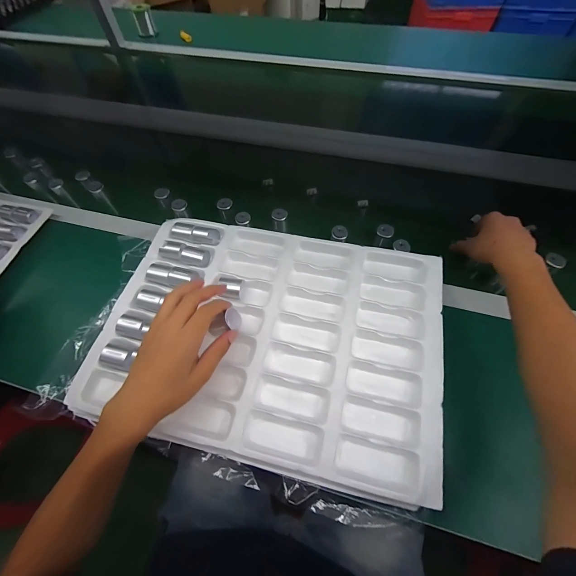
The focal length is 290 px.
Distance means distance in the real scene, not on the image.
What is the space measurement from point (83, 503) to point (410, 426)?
1.190ft

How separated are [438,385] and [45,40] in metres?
1.961

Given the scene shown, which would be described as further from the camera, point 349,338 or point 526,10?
point 526,10

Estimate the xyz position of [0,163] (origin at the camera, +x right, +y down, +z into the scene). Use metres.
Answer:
(-0.660, -0.286, 0.656)

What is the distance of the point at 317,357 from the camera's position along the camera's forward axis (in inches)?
15.31

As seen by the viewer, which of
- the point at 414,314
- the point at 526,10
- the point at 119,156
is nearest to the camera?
the point at 414,314

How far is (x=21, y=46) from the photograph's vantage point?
4.013 feet

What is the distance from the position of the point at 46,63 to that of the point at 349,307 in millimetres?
1898

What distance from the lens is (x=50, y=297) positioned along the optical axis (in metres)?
0.569

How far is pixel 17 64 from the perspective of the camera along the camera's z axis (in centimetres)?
125.9

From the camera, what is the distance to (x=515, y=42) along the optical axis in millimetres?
1370

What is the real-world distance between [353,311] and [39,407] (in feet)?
1.501

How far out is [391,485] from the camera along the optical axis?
310 millimetres

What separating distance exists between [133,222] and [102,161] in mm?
628

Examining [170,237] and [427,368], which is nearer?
[427,368]

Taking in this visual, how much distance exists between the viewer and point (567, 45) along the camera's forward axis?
130.2 centimetres

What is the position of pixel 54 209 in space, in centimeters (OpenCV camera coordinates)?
(-46.6, -15.7, 56.9)

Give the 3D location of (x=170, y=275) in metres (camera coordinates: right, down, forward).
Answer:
(-0.179, -0.019, 0.433)

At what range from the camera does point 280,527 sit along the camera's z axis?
45.2cm

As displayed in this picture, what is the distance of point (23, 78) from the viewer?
132.5 centimetres

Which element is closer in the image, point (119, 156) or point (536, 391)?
point (536, 391)

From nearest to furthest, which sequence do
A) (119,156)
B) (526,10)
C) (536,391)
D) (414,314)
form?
1. (536,391)
2. (414,314)
3. (119,156)
4. (526,10)

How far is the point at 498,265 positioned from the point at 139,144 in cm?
128.5
